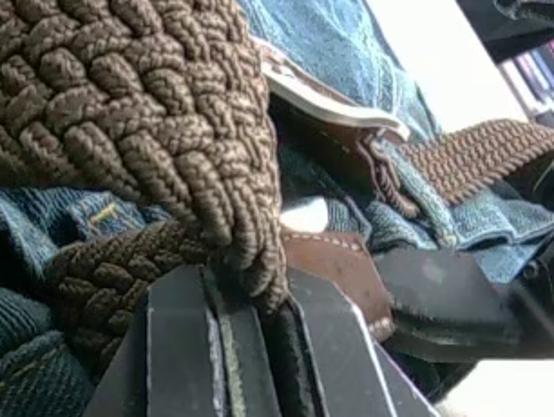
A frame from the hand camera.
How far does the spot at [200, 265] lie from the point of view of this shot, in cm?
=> 9.1 centimetres from the camera.
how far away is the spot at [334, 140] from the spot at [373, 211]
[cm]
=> Approximately 2.6 centimetres.
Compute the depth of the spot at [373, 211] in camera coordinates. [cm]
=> 22.0 centimetres or so.
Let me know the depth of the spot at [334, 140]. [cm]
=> 20.8 centimetres or so.
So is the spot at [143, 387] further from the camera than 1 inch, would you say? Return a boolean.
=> true
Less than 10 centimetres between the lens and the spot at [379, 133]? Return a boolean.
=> false
